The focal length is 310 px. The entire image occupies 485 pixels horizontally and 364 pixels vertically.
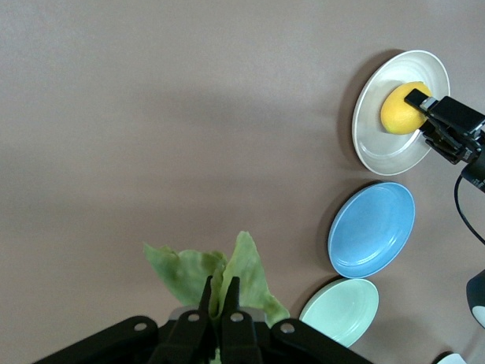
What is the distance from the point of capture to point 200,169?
0.417 m

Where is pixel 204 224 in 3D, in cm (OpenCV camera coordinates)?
(-5.6, 6.2, 44.8)

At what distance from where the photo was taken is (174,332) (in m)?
0.106

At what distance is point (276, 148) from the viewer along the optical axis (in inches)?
17.77

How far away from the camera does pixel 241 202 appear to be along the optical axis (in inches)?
18.09

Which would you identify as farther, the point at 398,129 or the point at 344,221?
the point at 344,221

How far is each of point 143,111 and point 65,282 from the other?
24.9 cm

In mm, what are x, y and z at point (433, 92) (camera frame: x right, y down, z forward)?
(318, -150, 508)

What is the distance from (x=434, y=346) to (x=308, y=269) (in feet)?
2.019

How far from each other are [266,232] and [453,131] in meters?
0.300

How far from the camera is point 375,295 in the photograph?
634mm

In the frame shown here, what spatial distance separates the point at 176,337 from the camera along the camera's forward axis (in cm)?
10.1

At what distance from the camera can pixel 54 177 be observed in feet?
1.157

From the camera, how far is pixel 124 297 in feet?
1.442

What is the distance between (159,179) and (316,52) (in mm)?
276

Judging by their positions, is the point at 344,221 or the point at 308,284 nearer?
the point at 344,221

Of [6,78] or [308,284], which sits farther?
[308,284]
